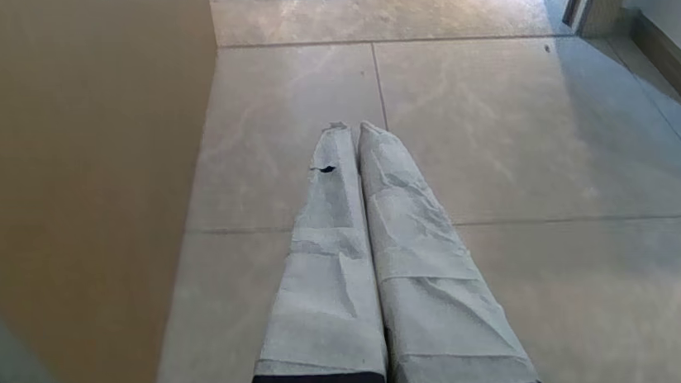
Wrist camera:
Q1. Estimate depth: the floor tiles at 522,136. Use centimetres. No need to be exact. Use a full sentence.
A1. From the lens, the floor tiles at 522,136 is about 116 cm away.

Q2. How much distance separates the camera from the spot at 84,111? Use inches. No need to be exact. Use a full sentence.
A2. The estimated depth of the spot at 84,111 from the camera is 22 in.

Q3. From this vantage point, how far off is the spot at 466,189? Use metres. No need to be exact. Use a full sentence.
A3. Along the camera's viewing axis, the spot at 466,189 is 1.06 m out.

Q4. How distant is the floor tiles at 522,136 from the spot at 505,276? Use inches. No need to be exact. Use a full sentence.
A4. The distance separating the spot at 505,276 and the floor tiles at 522,136 is roughly 14 in.

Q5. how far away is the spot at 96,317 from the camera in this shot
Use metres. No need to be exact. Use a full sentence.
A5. Measured from the camera, the spot at 96,317 is 0.57 m away.

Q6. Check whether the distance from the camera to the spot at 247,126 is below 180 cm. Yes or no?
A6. yes

